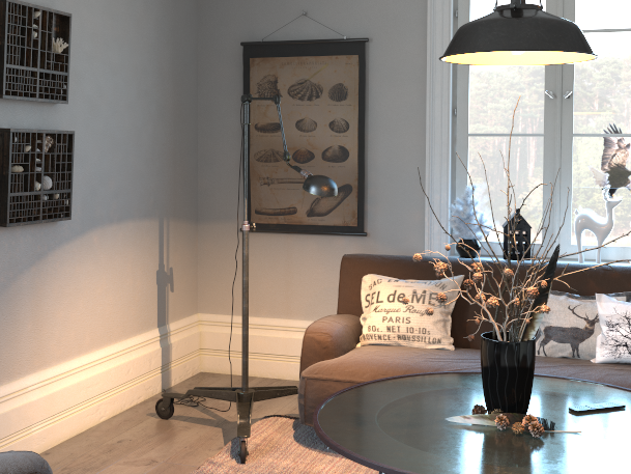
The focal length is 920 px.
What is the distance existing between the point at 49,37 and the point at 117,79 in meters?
0.69

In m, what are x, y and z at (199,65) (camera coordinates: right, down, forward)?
(-0.71, -1.05, 5.59)

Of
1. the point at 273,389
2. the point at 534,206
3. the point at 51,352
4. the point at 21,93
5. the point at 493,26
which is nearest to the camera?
the point at 493,26

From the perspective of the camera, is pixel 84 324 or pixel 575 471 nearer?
pixel 575 471

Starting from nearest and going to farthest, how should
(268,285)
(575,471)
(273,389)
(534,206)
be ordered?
1. (575,471)
2. (273,389)
3. (534,206)
4. (268,285)

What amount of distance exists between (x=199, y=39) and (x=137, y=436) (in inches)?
95.7

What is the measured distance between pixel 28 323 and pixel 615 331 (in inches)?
102

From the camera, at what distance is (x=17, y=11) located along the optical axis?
3828 mm

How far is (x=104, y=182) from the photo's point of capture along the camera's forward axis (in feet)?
15.3

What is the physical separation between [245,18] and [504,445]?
3456 millimetres

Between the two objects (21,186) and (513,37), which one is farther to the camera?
(21,186)

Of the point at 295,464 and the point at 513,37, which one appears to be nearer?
the point at 513,37

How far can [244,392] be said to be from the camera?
4457 millimetres

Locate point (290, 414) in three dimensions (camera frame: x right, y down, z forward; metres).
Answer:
(-0.13, 0.91, 4.81)

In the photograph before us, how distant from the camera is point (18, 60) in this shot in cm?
387

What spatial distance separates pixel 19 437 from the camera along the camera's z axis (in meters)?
4.04

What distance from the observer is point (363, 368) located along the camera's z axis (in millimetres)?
4063

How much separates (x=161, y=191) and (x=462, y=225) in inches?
67.2

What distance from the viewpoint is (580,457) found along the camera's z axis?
2.67 metres

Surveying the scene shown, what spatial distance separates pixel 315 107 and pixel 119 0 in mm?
1273

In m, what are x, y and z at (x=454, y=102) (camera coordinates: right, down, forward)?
(0.79, -0.76, 5.16)

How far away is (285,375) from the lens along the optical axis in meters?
5.53

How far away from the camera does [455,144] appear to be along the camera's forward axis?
17.0 ft
